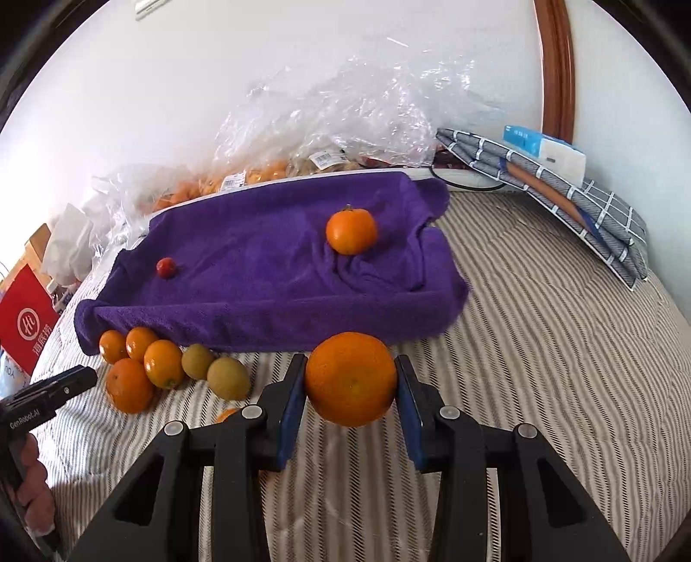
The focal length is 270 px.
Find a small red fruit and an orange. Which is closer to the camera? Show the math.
Small red fruit: at (166, 268), depth ≈ 23.4 cm
Orange: at (351, 369), depth ≈ 9.9 cm
Compare the depths: 9.9 < 23.4
Answer: orange
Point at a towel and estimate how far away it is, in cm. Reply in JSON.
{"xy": [260, 279], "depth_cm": 21.8}
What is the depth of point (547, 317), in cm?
15.9
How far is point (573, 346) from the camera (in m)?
0.139
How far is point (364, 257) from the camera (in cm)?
21.5
